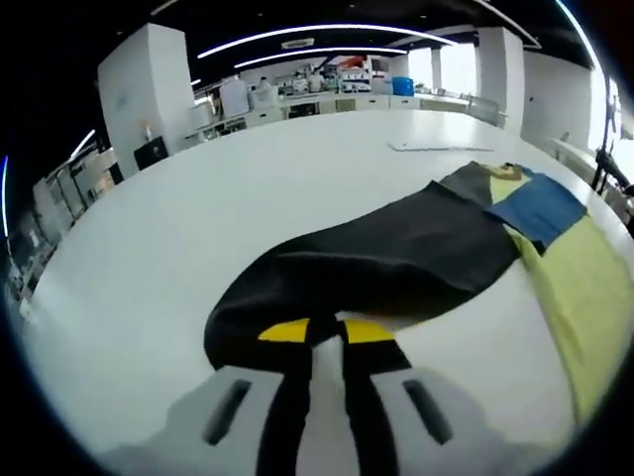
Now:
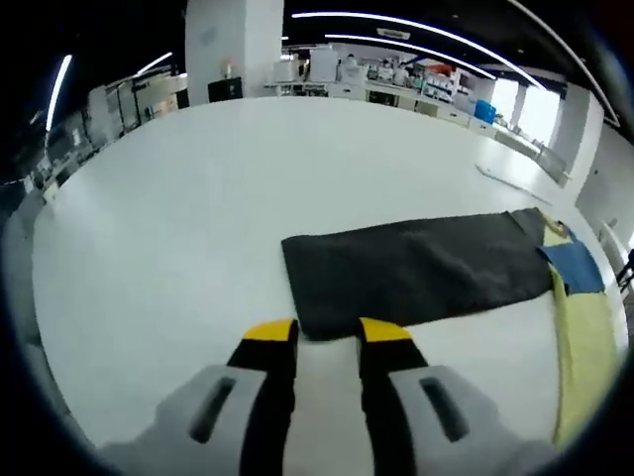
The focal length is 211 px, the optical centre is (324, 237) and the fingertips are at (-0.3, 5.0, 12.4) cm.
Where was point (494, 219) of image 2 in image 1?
[415, 200]
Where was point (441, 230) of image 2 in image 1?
[340, 239]
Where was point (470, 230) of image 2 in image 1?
[376, 232]
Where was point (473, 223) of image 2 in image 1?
[380, 219]
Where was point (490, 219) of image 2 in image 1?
[409, 203]
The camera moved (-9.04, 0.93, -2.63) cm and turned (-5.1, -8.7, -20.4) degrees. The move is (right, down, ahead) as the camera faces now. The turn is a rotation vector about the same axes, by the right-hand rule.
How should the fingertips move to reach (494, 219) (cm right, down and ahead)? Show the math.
In image 1: (415, 200)
Lens distortion: too large to triangulate
Estimated depth ~ 21.5 cm
Right of the camera ~ 22.8 cm
Down from the camera ~ -2.3 cm
From the fingertips = (right, down, depth) - fingertips = (22.8, -2.3, 21.5) - (-0.3, 5.0, 12.4) = (23.1, -7.3, 9.1) cm
Would closing now pinch that exact spot? no
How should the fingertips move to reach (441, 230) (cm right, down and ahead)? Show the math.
In image 1: (340, 239)
Lens distortion: too large to triangulate
Estimated depth ~ 19.6 cm
Right of the camera ~ 12.1 cm
Down from the camera ~ -0.7 cm
From the fingertips = (right, down, depth) - fingertips = (12.1, -0.7, 19.6) - (-0.3, 5.0, 12.4) = (12.4, -5.7, 7.2) cm
Would closing now pinch that exact spot? no
